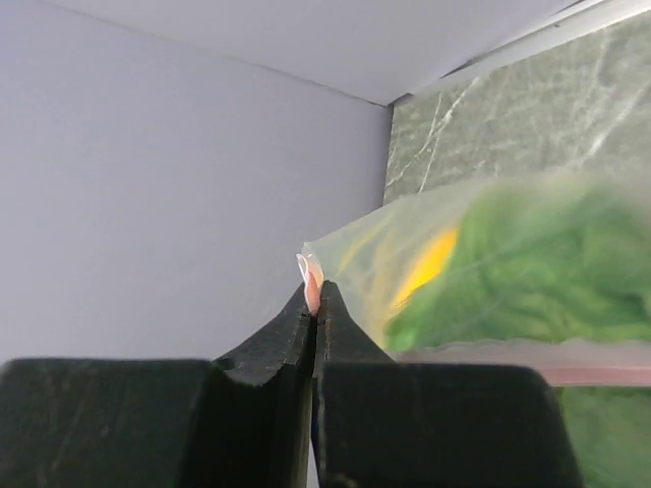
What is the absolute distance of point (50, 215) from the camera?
0.497m

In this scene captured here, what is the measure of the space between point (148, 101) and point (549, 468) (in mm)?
620

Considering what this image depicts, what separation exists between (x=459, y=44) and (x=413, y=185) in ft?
0.667

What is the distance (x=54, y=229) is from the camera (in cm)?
50.0

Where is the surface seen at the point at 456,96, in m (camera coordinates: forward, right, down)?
(0.559, 0.173, -0.205)

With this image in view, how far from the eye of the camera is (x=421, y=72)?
0.602 meters

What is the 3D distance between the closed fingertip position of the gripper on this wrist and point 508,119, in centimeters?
42.7

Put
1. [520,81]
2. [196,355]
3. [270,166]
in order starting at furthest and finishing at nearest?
[270,166] > [196,355] > [520,81]

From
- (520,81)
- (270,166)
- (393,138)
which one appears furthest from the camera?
(393,138)

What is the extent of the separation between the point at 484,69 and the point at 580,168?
201 millimetres

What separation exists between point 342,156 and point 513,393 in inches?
26.67

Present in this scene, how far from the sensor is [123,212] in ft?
1.760

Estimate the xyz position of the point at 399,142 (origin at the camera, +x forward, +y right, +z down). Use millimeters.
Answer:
(662, 110, -164)

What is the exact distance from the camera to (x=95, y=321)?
20.66 inches

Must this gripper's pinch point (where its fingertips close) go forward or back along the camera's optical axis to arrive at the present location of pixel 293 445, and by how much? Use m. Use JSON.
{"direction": "back", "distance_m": 0.084}

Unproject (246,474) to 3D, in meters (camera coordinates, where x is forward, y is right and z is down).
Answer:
(0.049, -0.011, 0.029)

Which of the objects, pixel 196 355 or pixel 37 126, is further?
pixel 196 355

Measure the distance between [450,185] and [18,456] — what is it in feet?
1.756

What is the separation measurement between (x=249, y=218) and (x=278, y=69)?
240mm

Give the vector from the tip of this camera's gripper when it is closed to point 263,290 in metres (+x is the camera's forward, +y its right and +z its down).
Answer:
(0.484, -0.104, 0.058)

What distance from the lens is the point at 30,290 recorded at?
0.490 m

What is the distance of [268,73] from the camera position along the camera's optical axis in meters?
0.624

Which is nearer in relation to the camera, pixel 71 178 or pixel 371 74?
pixel 71 178

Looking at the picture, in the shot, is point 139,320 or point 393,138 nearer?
point 139,320

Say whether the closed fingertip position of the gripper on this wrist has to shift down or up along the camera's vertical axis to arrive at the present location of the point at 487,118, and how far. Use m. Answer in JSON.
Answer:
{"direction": "up", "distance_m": 0.175}

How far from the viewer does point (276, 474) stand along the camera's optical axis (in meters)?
0.065

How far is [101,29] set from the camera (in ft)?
1.694
